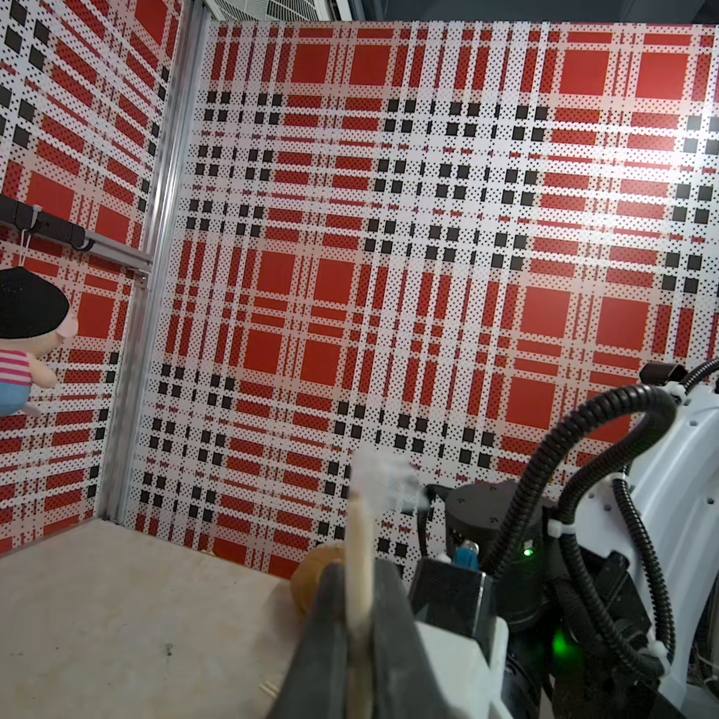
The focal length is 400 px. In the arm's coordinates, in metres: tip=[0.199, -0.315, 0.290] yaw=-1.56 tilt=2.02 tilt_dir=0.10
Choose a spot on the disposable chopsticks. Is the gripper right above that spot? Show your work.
Disposable chopsticks: at (358, 536)
Spot straight below the gripper: below the image
Gap right in the image ≈ -0.003 m
Gap up in the image ≈ -0.022 m (measured in the arm's xy plane; from this camera angle, the point appears above the landing spot)
Image right, in the arm's axes = (cos(yaw), sin(yaw)) = (cos(-1.56), sin(-1.56)) = (0.011, -1.000)
Image up, in the arm's axes = (-sin(yaw), cos(yaw)) = (1.000, 0.011)
Move = gap right × image right + gap up × image up = -0.003 × (0.011, -1.000) + (-0.022) × (1.000, 0.011) = (-0.022, 0.003) m
Goal = tip + move = (0.199, -0.315) + (-0.022, 0.003) = (0.177, -0.312) m
Distance to move = √((-0.022)² + 0.003²) = 0.022 m
Lined up (within 0.02 m)? 0.022 ≥ 0.02, so no
